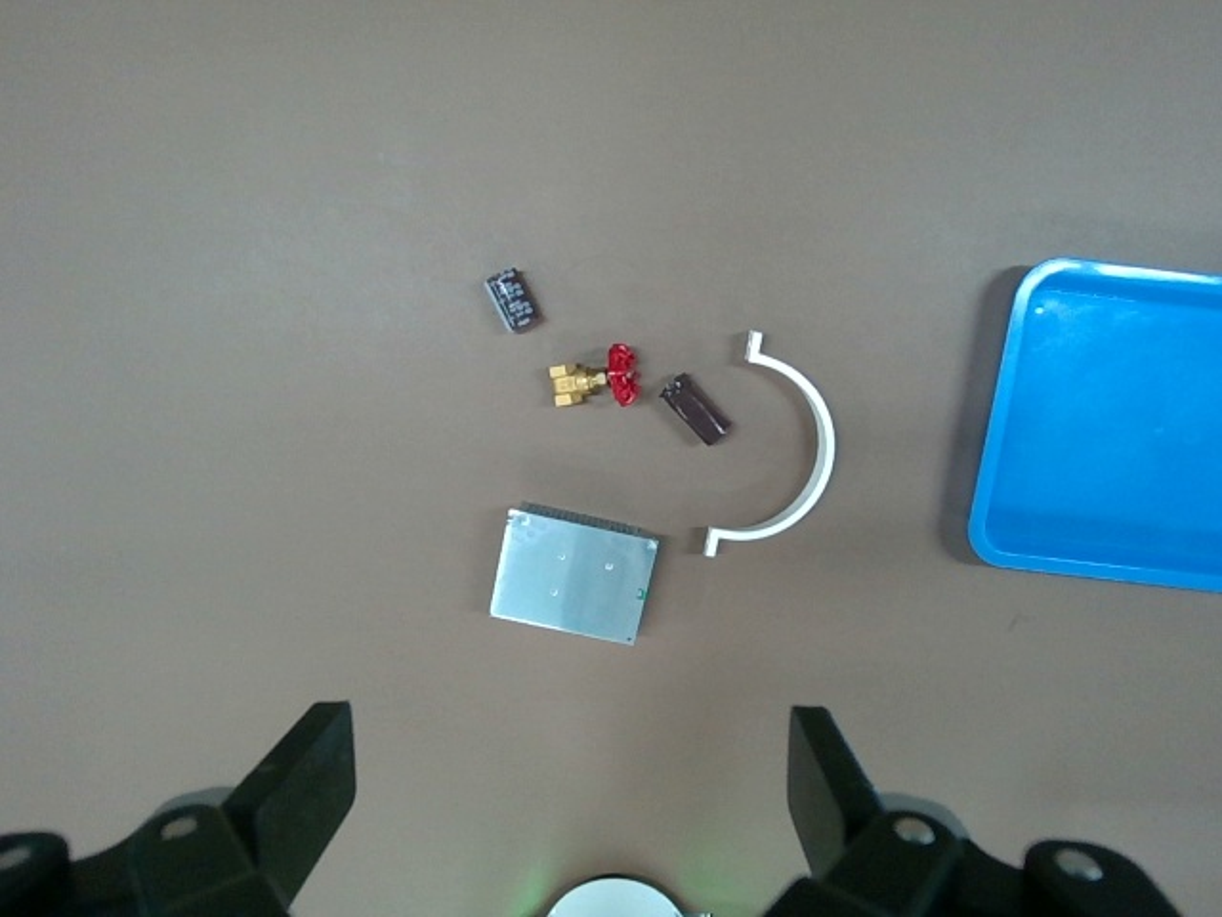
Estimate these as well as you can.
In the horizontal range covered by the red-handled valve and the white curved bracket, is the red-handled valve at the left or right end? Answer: Left.
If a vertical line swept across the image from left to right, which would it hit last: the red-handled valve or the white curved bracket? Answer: The white curved bracket.
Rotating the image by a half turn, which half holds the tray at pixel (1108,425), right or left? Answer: Left.
